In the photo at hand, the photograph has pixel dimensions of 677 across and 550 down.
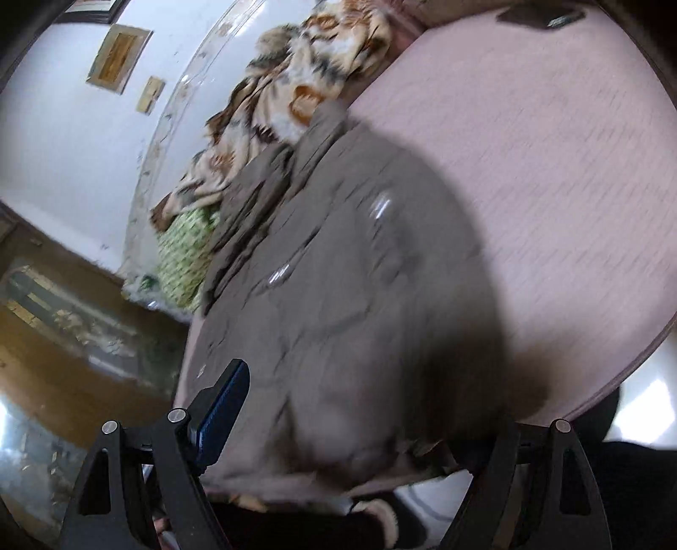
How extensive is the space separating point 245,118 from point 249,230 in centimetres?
47.7

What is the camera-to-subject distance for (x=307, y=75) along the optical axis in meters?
0.488

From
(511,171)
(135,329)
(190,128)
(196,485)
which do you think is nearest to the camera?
(196,485)

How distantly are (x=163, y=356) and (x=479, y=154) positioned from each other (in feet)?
5.029

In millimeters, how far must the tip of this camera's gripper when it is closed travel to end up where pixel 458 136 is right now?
174

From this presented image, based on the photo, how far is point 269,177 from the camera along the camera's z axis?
1.224 feet

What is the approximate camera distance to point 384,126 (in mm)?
269

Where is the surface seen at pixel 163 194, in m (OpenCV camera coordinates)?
(-0.813, -0.460, 0.978)

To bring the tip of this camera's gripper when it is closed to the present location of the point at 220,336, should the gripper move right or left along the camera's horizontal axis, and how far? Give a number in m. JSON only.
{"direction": "left", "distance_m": 0.152}

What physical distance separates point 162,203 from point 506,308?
3.927 feet

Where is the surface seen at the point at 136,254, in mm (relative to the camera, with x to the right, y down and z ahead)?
(-1155, -214, 1190)

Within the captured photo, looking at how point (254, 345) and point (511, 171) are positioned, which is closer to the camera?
point (511, 171)

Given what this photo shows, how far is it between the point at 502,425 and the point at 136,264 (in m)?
1.589

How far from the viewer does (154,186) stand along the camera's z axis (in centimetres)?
93.9

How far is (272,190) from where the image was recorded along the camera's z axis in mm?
353

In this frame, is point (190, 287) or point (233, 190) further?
point (190, 287)

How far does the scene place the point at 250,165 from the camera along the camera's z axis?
480mm

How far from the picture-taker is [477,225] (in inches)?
4.51

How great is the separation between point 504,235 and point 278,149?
442mm

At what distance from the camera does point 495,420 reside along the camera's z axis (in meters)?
0.066

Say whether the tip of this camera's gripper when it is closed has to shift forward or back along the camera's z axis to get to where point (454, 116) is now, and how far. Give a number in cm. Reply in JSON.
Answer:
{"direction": "forward", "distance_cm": 2.9}

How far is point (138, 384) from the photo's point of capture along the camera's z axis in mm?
1000

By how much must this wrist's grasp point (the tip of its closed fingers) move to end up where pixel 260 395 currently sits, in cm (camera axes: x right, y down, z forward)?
(-5.0, 3.3, 2.8)

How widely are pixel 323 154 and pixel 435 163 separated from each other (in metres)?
0.196

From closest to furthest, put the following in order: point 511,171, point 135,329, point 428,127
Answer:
point 511,171
point 428,127
point 135,329

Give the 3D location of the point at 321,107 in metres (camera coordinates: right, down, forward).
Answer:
(-0.022, -0.330, 0.380)

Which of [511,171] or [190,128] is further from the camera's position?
[190,128]
